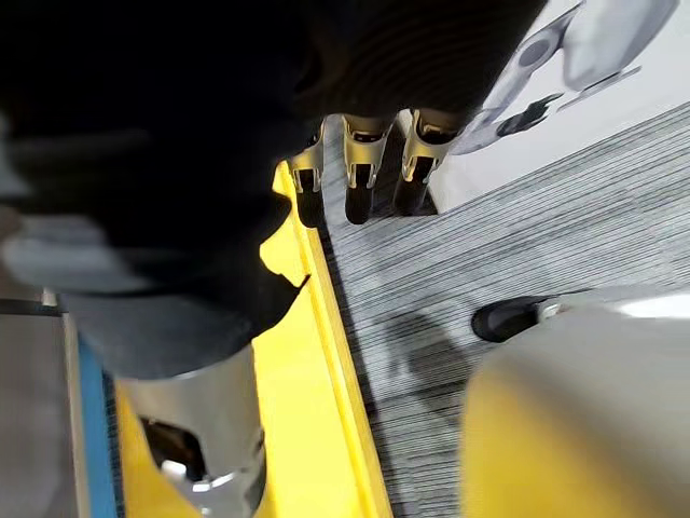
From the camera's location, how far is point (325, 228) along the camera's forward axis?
0.67 meters

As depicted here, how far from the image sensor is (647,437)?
111mm

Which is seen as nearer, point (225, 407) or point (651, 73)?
point (225, 407)

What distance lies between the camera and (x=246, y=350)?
0.07 meters

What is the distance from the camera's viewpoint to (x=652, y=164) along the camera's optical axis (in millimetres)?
451

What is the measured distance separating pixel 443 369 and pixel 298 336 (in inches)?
10.26

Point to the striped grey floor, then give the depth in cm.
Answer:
(485, 236), 53.4 cm

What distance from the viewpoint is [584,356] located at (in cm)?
15.6

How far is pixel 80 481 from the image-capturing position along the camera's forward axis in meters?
0.71

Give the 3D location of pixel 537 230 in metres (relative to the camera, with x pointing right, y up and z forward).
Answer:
(0.313, 0.067, 0.504)

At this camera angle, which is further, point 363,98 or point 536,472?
point 536,472

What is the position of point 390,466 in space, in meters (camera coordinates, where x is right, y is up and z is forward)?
(0.095, -0.334, 0.563)

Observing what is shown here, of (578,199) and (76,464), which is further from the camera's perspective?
(76,464)

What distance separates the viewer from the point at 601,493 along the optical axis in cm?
11.1

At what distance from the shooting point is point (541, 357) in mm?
169

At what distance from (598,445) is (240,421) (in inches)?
5.26

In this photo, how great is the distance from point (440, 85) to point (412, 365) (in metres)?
0.55

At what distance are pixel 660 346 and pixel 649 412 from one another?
49 mm
